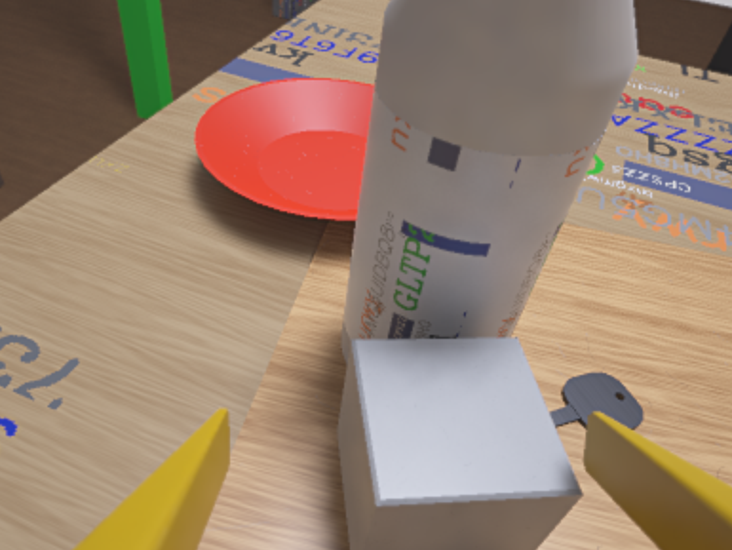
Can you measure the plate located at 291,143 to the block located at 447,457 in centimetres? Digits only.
24.8
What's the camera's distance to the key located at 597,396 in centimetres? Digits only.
23.0
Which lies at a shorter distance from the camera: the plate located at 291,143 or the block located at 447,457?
block
